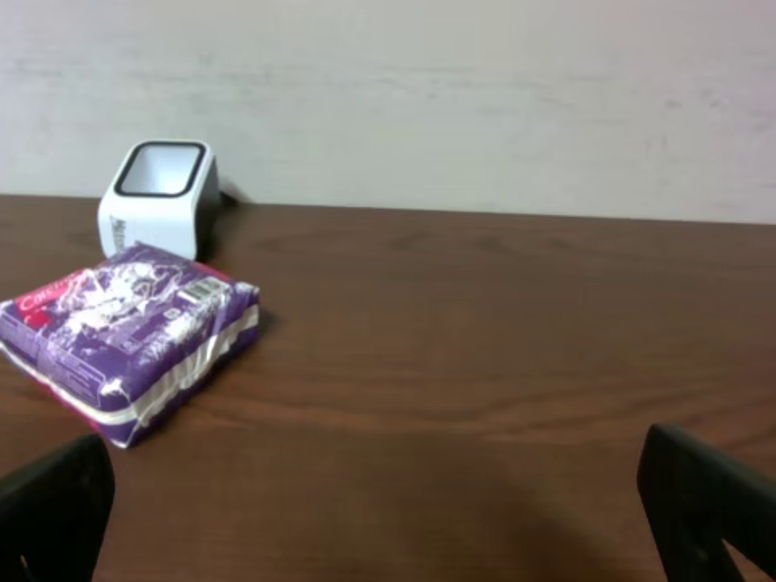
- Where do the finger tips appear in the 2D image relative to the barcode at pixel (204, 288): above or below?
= below
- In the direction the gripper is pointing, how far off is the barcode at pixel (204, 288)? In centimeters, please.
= 24.1
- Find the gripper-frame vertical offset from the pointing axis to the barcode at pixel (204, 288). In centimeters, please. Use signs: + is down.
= 7.2
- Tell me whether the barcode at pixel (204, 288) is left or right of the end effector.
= left
